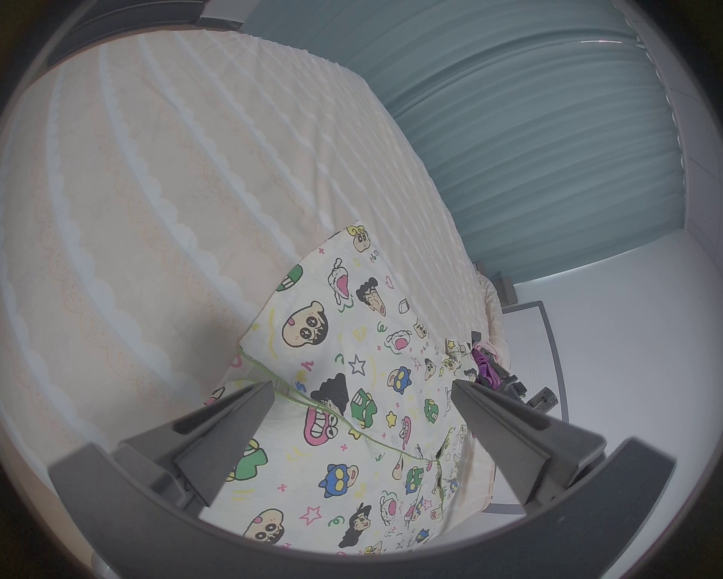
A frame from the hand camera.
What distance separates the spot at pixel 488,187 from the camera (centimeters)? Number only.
112.9
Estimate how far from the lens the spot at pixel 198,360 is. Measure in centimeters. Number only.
11.2
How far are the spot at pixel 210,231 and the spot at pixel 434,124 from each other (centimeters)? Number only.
144.2
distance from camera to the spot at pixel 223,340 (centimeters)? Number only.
13.0
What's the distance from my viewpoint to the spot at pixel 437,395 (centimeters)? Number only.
36.3
